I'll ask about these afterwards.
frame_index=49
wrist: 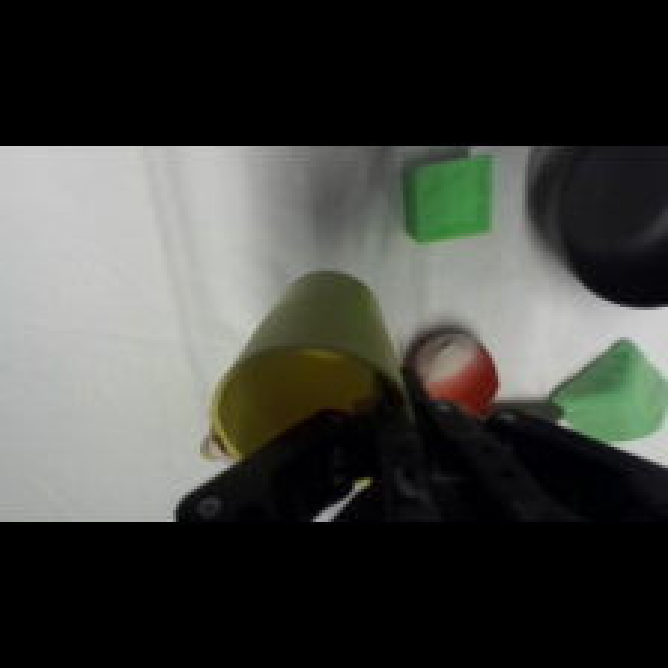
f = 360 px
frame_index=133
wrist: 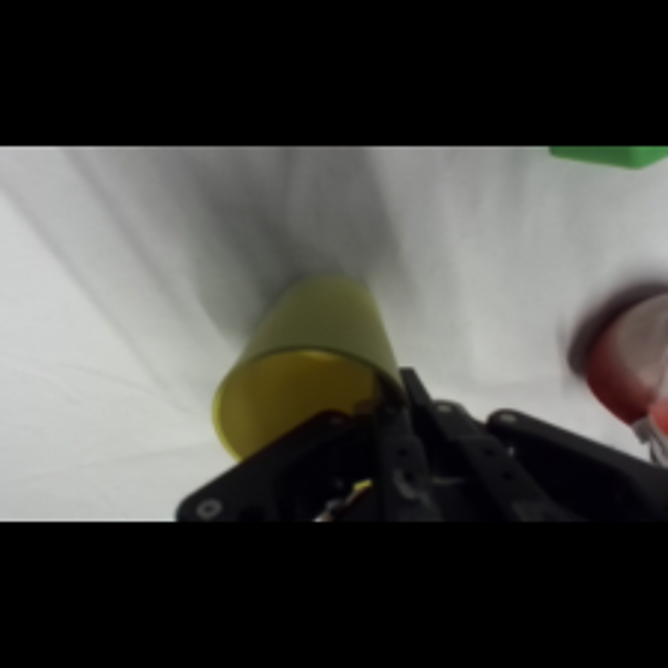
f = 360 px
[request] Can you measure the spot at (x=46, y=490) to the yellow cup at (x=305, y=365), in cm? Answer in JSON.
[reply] {"value_cm": 21.9}
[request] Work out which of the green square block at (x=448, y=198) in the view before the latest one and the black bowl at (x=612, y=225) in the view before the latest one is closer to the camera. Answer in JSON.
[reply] {"value": "green square block"}
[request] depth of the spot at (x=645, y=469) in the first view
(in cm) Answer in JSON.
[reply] {"value_cm": 9.0}
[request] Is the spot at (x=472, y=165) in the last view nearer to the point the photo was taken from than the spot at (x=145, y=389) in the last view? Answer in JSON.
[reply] {"value": true}
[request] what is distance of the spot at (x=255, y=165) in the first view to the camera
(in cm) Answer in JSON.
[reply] {"value_cm": 30.4}
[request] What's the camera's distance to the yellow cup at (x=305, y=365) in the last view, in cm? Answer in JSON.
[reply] {"value_cm": 19.8}
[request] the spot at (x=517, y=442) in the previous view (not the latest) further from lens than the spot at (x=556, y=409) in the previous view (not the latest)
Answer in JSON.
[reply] {"value": false}
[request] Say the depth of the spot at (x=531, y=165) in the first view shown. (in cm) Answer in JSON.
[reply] {"value_cm": 30.4}
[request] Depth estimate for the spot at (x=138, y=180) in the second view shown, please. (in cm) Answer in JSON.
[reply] {"value_cm": 16.5}
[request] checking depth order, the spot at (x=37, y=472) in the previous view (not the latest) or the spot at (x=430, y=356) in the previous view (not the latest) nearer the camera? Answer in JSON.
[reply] {"value": "spot at (x=430, y=356) in the previous view (not the latest)"}
